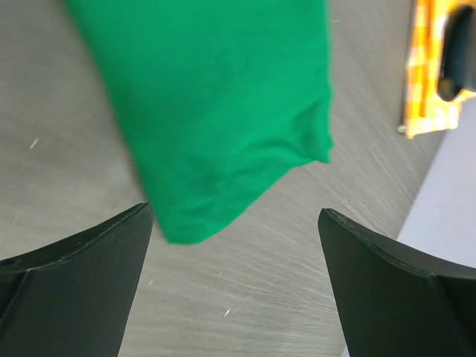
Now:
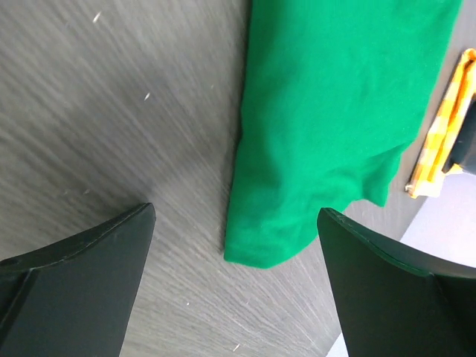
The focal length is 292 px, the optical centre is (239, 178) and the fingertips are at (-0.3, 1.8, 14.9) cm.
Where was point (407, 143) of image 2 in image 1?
[323, 98]
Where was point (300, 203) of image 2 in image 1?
[213, 184]
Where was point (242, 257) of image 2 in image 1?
[175, 238]
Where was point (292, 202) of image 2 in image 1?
[194, 186]
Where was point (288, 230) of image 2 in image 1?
[203, 209]
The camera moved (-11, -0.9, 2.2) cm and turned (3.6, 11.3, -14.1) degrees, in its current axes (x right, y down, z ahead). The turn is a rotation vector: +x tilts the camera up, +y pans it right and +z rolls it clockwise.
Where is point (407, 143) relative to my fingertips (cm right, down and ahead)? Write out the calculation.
In image 1: (323, 98)
Lens distortion: small
Corrected for the turn = (323, 98) rotated by (-3.6, -11.3, 14.1) degrees = (277, 135)
Disparity in x = 277 - 407 = -130 px
Pixels from centre = 277 - 239 = 38 px
Depth = (focal length * move right - pixels from centre * move ahead) / disparity = (292 * (-11) - 38 * 2.2) / (-130) = (-3212 - 83.6) / (-130) = -3295.6 / (-130) = 25.4 cm
Right of the camera ≈ 14.8 cm
Down from the camera ≈ -3.1 cm
Offset = (right, down, depth) - fingertips = (14.8, -3.1, 25.4) - (-0.3, 1.8, 14.9) = (15.1, -4.9, 10.5) cm
Between the fingers? no
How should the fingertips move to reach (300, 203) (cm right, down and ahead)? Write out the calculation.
In image 1: (213, 184)
Lens distortion: small
Corrected for the turn = (213, 184) rotated by (-3.6, -11.3, 14.1) degrees = (151, 189)
Disparity in x = 151 - 300 = -149 px
Pixels from centre = 151 - 239 = -88 px
Depth = (focal length * move right - pixels from centre * move ahead) / disparity = (292 * (-11) - (-88) * 2.2) / (-149) = (-3212 - (-193.6)) / (-149) = -3018.4 / (-149) = 20.3 cm
Right of the camera = (x - centre x) * depth / focal length = (300 - 239) * 20.3 / 292 = 4.2 cm
Down from the camera = (y - centre y) * depth / focal length = (203 - 178) * 20.3 / 292 = 1.7 cm
Offset = (right, down, depth) - fingertips = (4.2, 1.7, 20.3) - (-0.3, 1.8, 14.9) = (4.5, -0.1, 5.4) cm
Between the fingers? no
